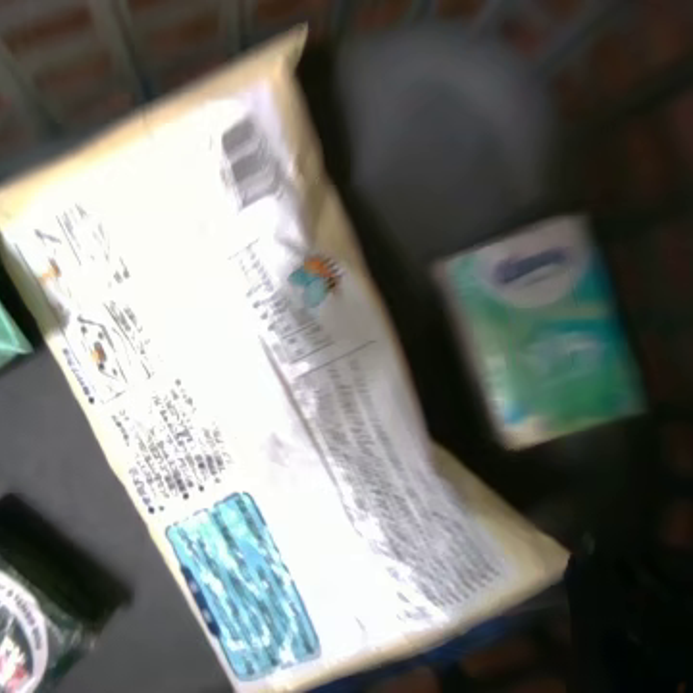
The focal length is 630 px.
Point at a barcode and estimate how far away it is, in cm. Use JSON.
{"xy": [247, 151], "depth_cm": 19.5}
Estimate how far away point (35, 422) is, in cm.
24.2
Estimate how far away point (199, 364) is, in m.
0.204
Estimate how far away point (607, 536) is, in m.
0.237
